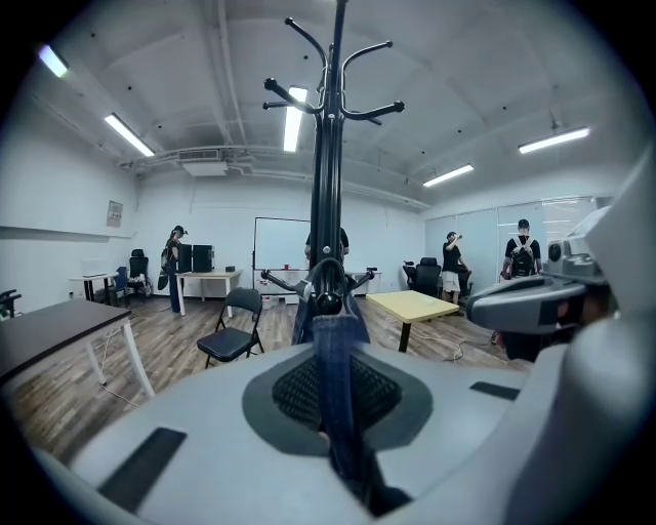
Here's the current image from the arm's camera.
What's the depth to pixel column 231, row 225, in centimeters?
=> 296.5 cm
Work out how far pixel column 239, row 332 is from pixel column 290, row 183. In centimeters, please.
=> 318.8 cm
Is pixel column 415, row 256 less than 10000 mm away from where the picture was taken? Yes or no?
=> yes
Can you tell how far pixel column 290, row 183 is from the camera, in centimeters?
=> 324.6 cm
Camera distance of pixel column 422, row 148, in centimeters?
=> 272.2 cm
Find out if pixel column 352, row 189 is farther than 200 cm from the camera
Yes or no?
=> yes
